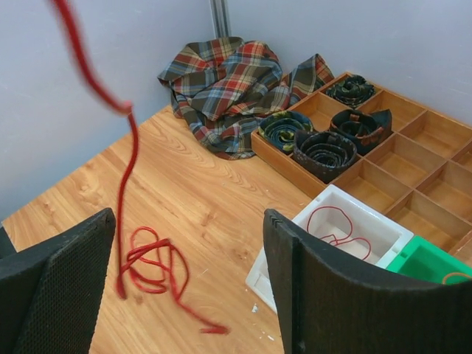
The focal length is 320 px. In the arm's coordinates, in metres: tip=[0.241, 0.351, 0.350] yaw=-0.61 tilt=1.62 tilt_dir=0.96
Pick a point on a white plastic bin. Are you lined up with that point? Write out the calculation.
White plastic bin: at (388, 236)
Spot straight below the gripper: below the picture
Offset right in the picture ≈ 0.202 m
Offset up in the picture ≈ 0.137 m
Picture right, in the arm's axes = (cos(yaw), sin(yaw)) = (cos(-0.61), sin(-0.61)) = (0.820, -0.573)
Picture up, in the arm's axes = (-sin(yaw), cos(yaw)) = (0.573, 0.820)
Move = offset right × picture right + offset up × picture up = 0.202 × (0.820, -0.573) + 0.137 × (0.573, 0.820) = (0.244, -0.003) m
Target = tip + move = (0.241, 0.351) + (0.244, -0.003) = (0.485, 0.348) m
Distance to move = √(0.244² + (-0.003)²) = 0.244 m
Lined up (within 0.02 m)? 0.244 ≥ 0.02, so no
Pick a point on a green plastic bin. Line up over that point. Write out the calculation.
Green plastic bin: at (422, 262)
Spot straight below the gripper: below the picture
Offset right in the picture ≈ 0.231 m
Offset up in the picture ≈ 0.101 m
Picture right, in the arm's axes = (cos(yaw), sin(yaw)) = (cos(-0.61), sin(-0.61)) = (0.820, -0.573)
Picture up, in the arm's axes = (-sin(yaw), cos(yaw)) = (0.573, 0.820)
Move = offset right × picture right + offset up × picture up = 0.231 × (0.820, -0.573) + 0.101 × (0.573, 0.820) = (0.247, -0.050) m
Target = tip + move = (0.241, 0.351) + (0.247, -0.050) = (0.488, 0.301) m
Distance to move = √(0.247² + (-0.050)²) = 0.252 m
Lined up before the move (within 0.02 m)? 0.252 ≥ 0.02, so no
